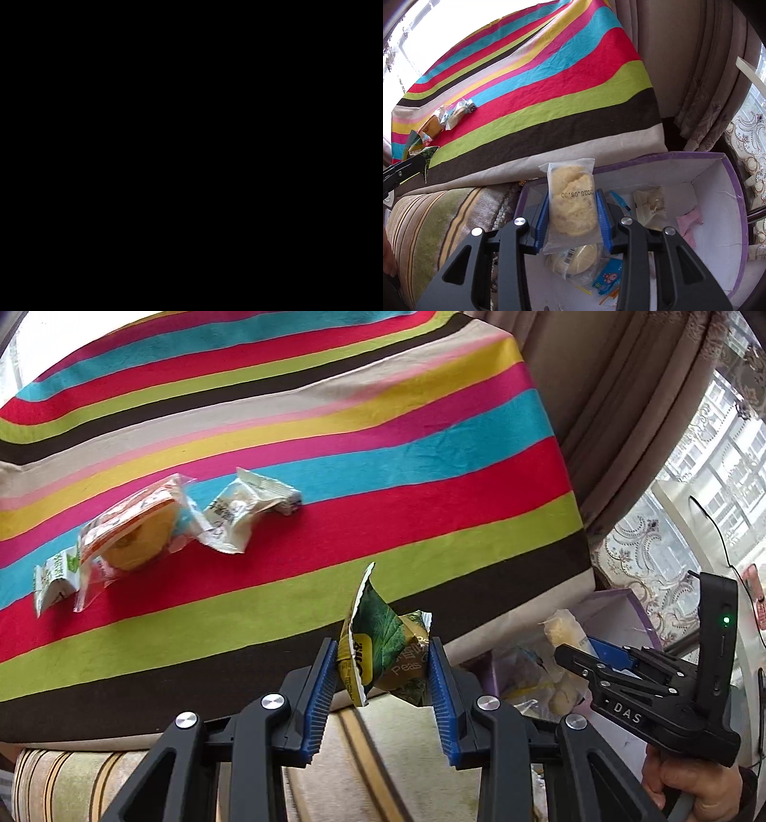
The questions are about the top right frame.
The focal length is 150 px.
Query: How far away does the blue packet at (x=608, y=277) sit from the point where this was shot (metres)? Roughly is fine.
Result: The camera is 0.15 metres from the blue packet at (x=608, y=277).
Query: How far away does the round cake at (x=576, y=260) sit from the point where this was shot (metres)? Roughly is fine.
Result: The camera is 0.16 metres from the round cake at (x=576, y=260).
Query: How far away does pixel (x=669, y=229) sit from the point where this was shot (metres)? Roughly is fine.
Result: The camera is 0.06 metres from pixel (x=669, y=229).
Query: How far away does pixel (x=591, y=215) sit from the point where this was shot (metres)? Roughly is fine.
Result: The camera is 0.10 metres from pixel (x=591, y=215).
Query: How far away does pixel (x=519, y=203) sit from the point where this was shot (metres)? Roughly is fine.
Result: The camera is 0.16 metres from pixel (x=519, y=203).
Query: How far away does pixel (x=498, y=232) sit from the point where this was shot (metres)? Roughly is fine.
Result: The camera is 0.07 metres from pixel (x=498, y=232).
